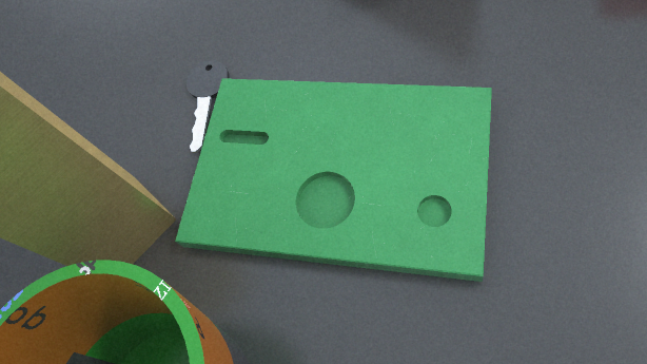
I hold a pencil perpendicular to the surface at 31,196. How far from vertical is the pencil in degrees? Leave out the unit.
90
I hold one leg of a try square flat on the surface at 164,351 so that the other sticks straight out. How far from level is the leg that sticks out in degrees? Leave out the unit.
90
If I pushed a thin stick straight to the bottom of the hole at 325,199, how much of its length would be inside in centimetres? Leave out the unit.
0.5
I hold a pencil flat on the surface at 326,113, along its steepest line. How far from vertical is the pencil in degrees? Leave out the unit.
90
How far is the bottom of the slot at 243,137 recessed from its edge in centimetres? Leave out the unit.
0.5
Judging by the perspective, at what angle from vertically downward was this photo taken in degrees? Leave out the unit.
26
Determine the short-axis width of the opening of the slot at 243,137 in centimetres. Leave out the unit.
0.7
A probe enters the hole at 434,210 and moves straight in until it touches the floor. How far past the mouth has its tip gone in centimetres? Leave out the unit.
0.4
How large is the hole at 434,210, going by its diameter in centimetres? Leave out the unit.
1.5
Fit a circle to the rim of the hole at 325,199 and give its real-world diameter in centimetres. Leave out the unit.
2.8
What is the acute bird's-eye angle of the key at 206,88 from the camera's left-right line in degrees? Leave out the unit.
85
